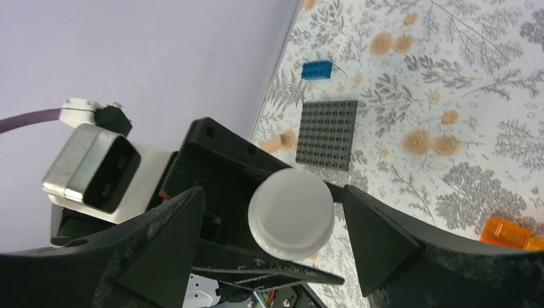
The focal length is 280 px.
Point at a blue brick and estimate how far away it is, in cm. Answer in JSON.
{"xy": [318, 68], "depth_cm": 55.0}
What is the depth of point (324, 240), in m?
0.14
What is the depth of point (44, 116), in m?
0.17
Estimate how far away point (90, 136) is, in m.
0.15
